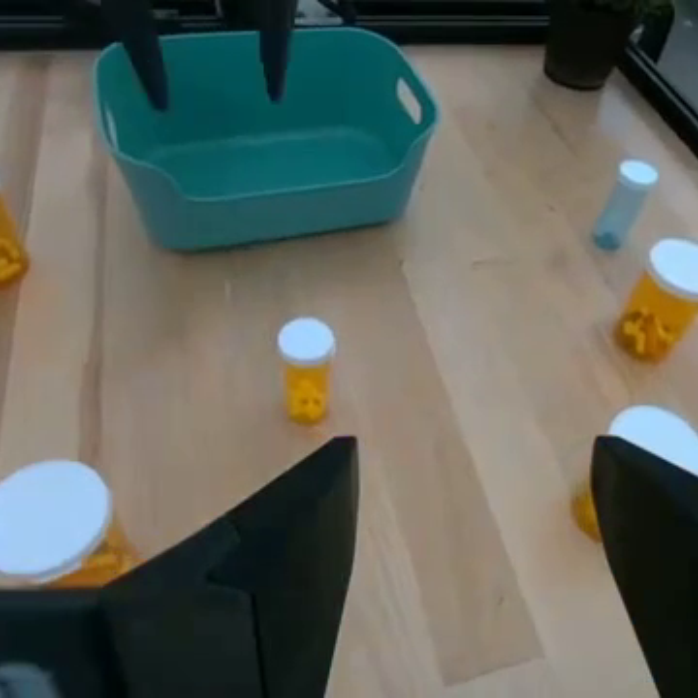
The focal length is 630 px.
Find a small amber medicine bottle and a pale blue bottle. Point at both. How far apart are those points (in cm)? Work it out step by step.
Small amber medicine bottle: pixel (47, 534), depth ~ 22.5 cm
Pale blue bottle: pixel (636, 173), depth ~ 42.3 cm
Offset across the image ~ 33.7 cm
Depth offset = 42.3 - 22.5 = 19.8 cm
Distance = sqrt(offset across the image**2 + depth offset**2) = sqrt(33.7**2 + 19.8**2) = 39.1 cm
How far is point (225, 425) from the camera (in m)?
0.334
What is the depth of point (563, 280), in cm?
43.7
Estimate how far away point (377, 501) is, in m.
0.318
